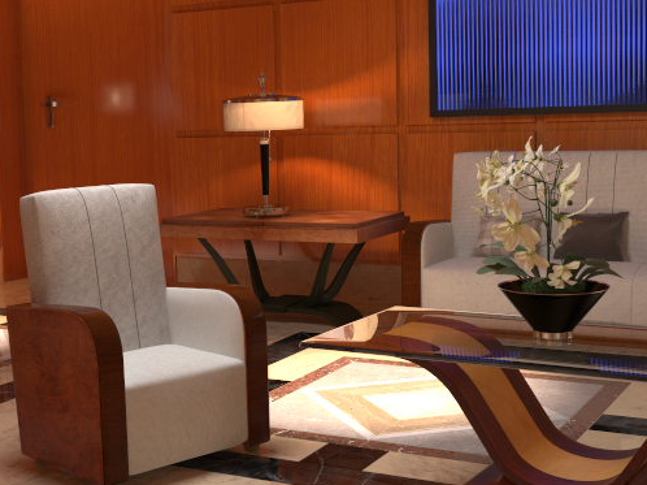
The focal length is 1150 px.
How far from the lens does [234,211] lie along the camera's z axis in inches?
274

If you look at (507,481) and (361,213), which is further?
(361,213)

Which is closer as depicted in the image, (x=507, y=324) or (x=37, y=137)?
(x=507, y=324)

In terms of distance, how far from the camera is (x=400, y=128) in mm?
6840

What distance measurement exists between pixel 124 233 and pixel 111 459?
895mm

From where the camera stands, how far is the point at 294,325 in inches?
256

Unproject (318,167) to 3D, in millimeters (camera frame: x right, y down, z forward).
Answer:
(-32, -459, 7071)

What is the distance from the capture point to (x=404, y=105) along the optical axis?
681 cm

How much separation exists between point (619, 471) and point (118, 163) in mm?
5335

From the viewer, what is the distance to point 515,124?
655 centimetres

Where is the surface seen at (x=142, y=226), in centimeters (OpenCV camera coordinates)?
(-67, -6, 422)

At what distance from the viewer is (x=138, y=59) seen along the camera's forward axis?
7.98 metres

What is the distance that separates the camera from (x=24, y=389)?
12.9 ft

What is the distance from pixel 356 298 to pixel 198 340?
3.00 m

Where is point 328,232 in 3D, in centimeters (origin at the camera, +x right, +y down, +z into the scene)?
(2, -5, 612)

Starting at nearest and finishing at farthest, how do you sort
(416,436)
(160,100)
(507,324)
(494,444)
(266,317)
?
(494,444), (507,324), (416,436), (266,317), (160,100)

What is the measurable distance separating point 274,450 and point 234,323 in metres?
0.50

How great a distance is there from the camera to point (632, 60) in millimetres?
6178

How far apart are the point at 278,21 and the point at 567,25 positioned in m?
1.76

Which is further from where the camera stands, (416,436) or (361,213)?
(361,213)

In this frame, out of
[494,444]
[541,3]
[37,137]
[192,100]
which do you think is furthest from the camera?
[37,137]

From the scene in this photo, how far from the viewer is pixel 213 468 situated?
3957mm

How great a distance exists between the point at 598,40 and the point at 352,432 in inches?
113
